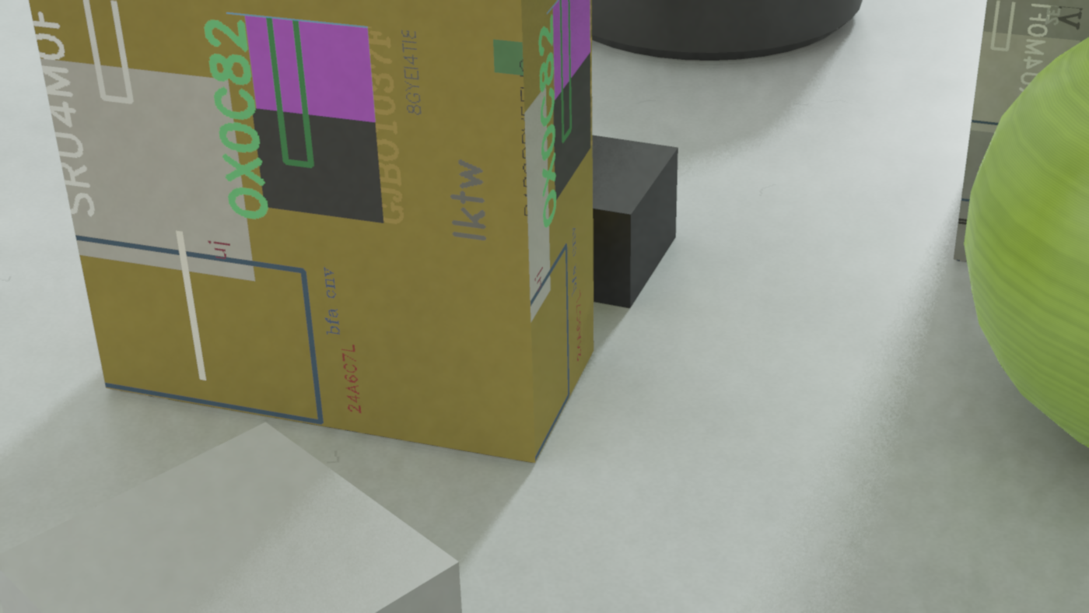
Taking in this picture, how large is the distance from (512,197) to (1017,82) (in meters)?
0.120

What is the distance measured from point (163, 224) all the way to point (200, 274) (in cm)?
1.1

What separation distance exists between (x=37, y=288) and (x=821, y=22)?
223mm

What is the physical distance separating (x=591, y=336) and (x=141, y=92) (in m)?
0.098

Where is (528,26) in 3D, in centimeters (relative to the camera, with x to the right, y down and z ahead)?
(-0.2, -4.3, 24.7)

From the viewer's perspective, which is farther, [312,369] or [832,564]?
[312,369]

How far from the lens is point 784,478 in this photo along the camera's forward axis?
0.283 meters

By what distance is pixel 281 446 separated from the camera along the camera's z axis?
8.77 inches

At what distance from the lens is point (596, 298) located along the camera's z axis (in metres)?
0.334

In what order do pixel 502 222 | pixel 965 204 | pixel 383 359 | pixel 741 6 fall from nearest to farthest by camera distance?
pixel 502 222 < pixel 383 359 < pixel 965 204 < pixel 741 6

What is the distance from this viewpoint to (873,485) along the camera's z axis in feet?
0.921

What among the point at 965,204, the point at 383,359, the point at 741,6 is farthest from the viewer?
the point at 741,6

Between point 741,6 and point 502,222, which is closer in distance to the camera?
point 502,222

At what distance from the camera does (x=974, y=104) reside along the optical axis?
32.6cm

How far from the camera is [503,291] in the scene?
0.270 metres

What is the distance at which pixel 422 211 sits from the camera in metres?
0.266

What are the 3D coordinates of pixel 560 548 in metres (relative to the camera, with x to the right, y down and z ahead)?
(0.003, 0.040, 0.268)

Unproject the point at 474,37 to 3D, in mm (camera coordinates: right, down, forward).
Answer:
(-11, -41, 247)

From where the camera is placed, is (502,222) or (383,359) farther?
(383,359)

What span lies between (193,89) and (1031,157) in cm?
13.8

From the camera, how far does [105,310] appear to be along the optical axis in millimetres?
300

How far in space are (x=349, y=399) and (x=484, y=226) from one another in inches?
1.91

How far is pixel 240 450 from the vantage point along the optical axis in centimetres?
22.2
